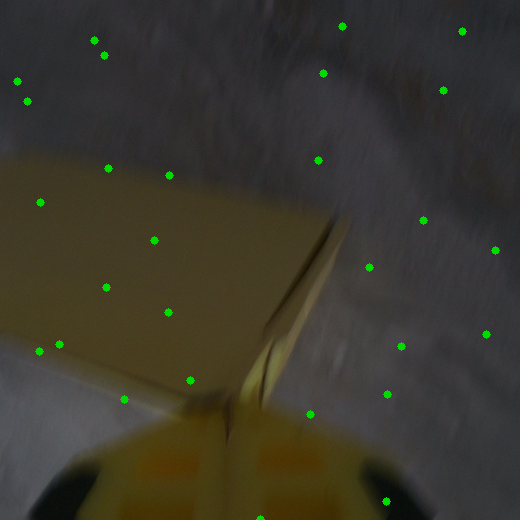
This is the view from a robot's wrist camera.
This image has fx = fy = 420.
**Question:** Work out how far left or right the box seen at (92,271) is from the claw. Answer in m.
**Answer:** left: 0.044 metres

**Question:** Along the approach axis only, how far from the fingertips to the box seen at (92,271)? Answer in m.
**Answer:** ~0.056 metres

